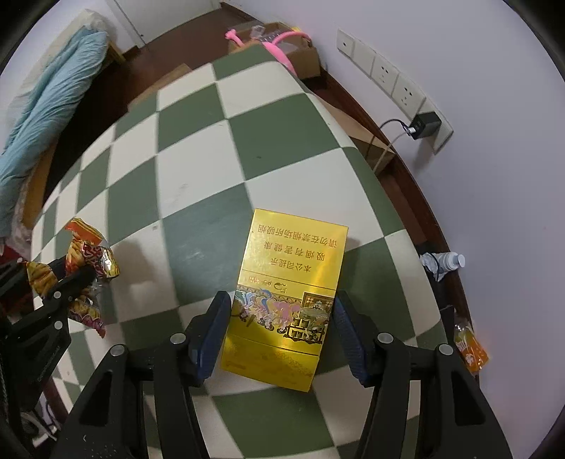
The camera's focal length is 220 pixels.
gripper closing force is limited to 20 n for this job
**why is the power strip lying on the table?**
it isn't on the table, it's up on the wall.

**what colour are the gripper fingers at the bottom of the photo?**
they're black.

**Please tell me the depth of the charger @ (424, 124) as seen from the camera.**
Approximately 30.7 cm.

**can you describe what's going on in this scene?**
black gripper fingers are reaching over a yellow box on a table with a checkered cloth. at the left, another black gripper is holding a crumpled, shiny wrapper. there's a pale wall with a power strip on the right, and a cardboard box with some pink things in it at the back.

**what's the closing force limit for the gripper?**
it's limited to 20 n.

